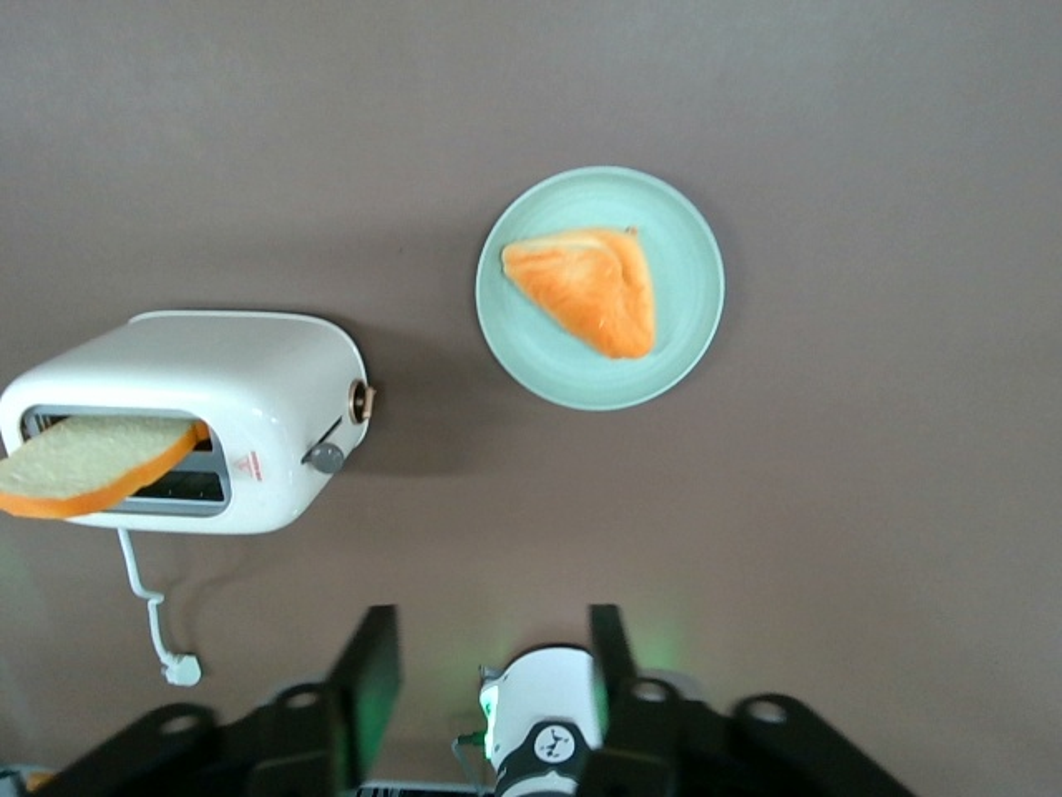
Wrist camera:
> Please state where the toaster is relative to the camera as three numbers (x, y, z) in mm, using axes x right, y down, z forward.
-184, -8, 452
